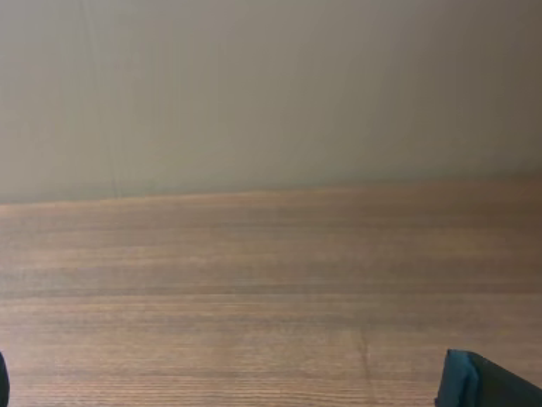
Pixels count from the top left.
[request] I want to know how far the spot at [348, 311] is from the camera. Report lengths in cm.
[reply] about 40 cm
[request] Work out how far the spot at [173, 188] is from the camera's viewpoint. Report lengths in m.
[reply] about 0.65 m
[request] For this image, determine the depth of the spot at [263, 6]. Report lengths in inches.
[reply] about 21 in
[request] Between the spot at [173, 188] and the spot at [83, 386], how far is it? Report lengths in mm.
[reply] about 357 mm
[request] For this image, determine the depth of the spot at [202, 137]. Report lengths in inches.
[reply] about 24 in
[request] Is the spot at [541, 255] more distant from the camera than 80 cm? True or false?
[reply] false
